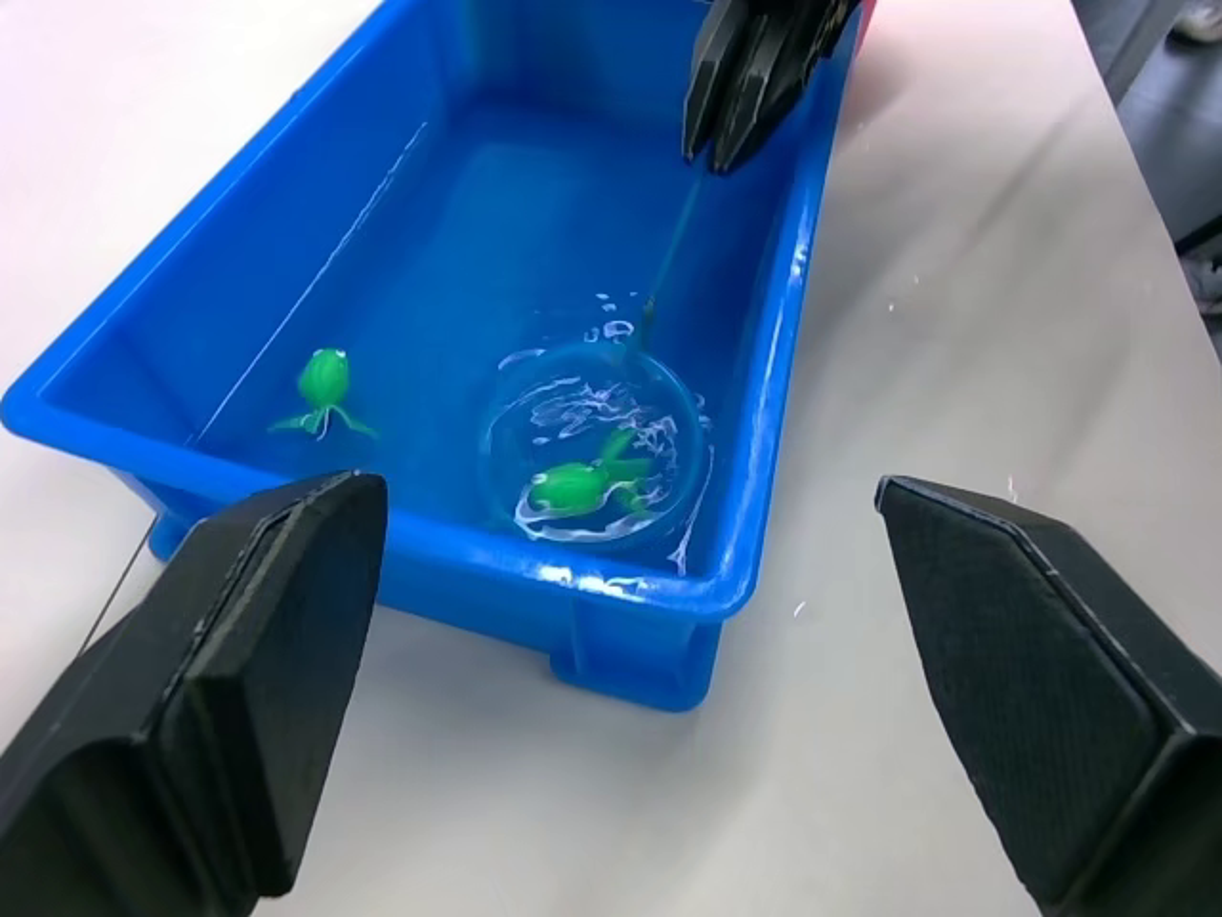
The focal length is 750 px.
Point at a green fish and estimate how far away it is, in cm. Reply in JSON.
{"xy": [325, 377], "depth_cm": 24.7}
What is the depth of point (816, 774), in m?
0.21
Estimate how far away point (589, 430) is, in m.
0.25
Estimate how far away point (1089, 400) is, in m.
0.29
